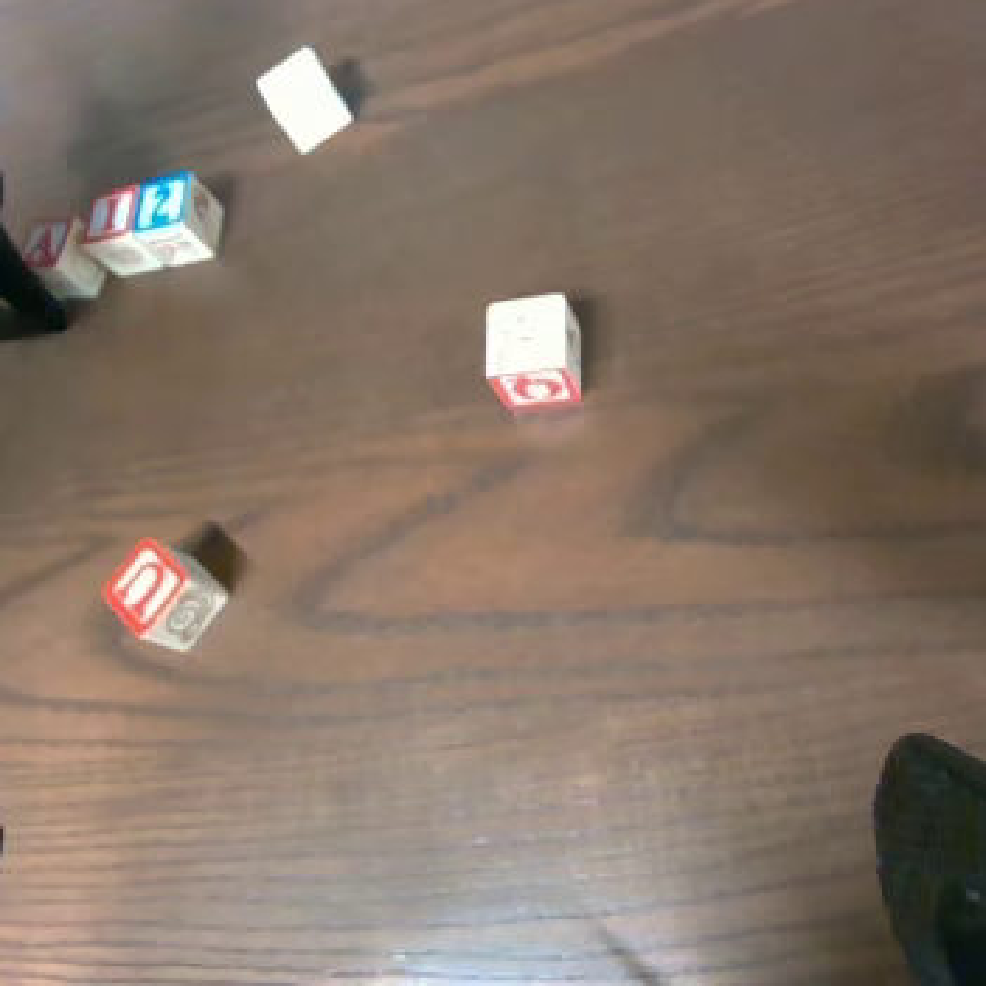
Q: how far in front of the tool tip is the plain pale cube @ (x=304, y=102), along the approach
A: 15.5 in
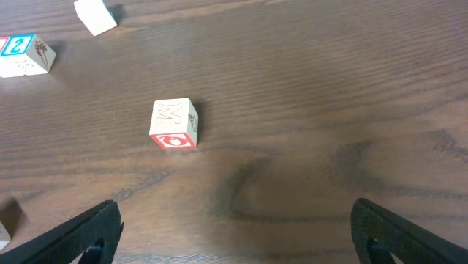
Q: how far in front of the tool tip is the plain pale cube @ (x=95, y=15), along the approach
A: 8.9 in
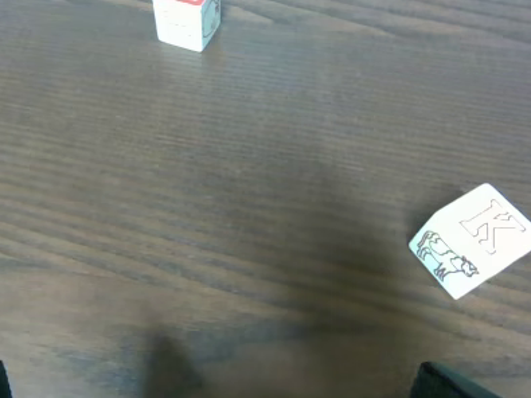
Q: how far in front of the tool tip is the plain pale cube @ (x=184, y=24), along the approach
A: 8.0 in
